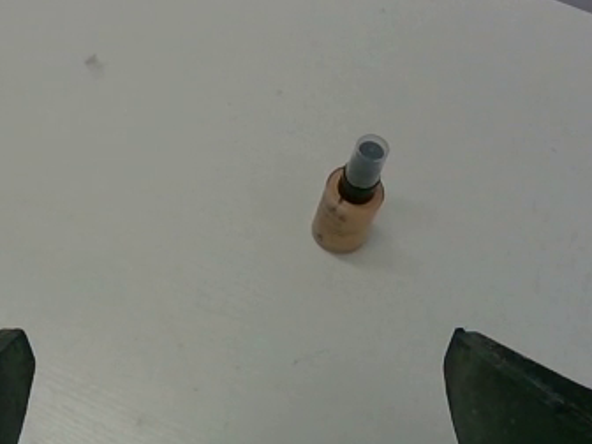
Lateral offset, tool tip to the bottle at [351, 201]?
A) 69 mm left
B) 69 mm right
B
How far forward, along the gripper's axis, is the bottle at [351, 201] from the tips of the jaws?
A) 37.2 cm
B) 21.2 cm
B
